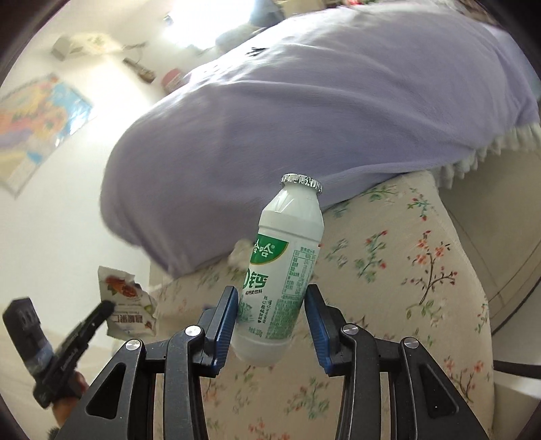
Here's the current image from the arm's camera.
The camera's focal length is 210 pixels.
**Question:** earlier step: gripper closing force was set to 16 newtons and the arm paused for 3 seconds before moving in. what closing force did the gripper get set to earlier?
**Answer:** 16 newtons

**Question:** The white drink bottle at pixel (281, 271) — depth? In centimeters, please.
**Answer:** 10.1 cm

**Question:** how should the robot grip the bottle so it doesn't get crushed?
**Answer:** close the fingers gently around the middle of its body and stop once it's held firmly.

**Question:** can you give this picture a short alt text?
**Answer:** robot gripper at a white bottle on floral fabric

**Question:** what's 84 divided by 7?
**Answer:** 12

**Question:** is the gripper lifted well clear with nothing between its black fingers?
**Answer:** no, there's a bottle there

